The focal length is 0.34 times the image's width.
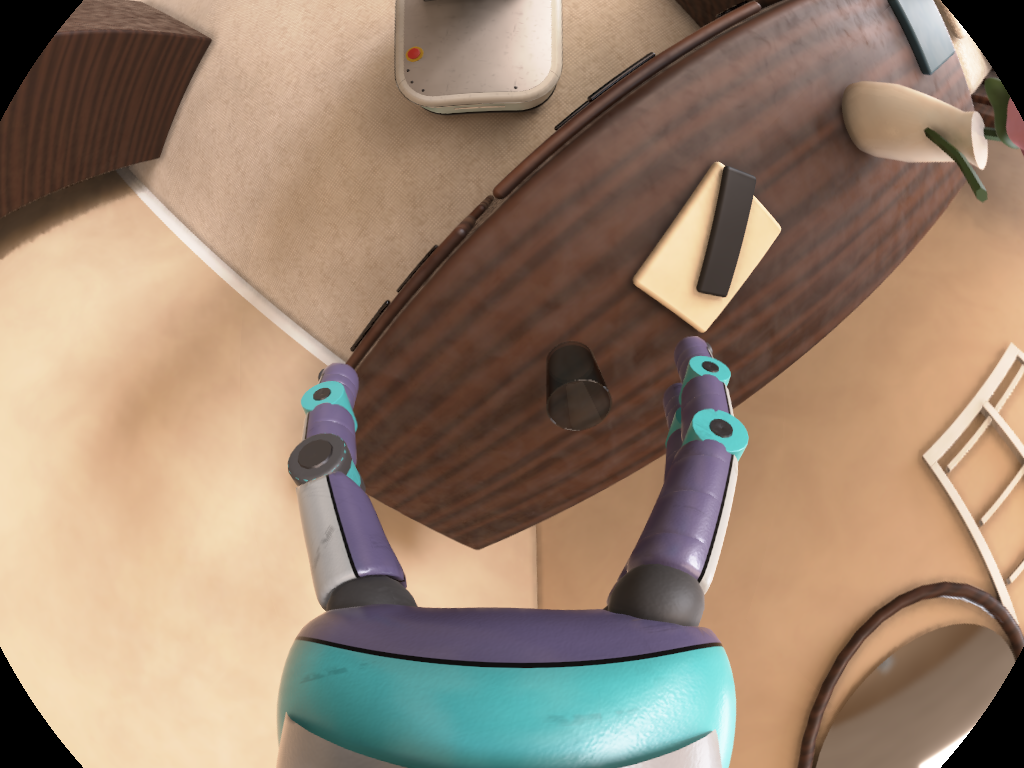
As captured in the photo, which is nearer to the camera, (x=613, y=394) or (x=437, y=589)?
(x=613, y=394)

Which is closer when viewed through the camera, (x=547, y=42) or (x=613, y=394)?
(x=613, y=394)

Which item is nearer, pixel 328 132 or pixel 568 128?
pixel 568 128

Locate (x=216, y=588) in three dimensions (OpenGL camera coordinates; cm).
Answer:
(-77.2, -53.4, -55.6)

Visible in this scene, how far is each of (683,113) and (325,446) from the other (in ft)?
1.510

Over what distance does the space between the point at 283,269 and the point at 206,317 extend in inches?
15.01

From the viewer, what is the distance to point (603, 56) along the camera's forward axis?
72.1 centimetres

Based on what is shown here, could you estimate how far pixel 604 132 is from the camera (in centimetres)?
30.9

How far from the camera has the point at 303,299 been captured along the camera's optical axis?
124.7cm

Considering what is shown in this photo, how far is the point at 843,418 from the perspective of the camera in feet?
2.693

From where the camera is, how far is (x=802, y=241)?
1.156 ft

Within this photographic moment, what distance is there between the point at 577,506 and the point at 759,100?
1.670 m

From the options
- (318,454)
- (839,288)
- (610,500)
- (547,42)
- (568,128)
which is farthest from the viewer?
(610,500)

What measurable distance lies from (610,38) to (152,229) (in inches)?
76.67

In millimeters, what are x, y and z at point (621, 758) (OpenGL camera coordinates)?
(11, -38, -19)

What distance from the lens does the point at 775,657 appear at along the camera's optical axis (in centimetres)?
56.7

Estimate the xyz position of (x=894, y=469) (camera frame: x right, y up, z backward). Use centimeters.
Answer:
(118.9, -26.6, -57.5)

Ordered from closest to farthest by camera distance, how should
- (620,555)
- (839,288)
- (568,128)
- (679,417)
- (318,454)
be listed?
1. (318,454)
2. (679,417)
3. (568,128)
4. (839,288)
5. (620,555)

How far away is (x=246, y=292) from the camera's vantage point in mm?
1159

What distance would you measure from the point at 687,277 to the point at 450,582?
125.8 cm

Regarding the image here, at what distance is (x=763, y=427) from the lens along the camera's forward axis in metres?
1.093

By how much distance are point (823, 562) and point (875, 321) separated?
972 millimetres

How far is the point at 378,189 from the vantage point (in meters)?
1.006
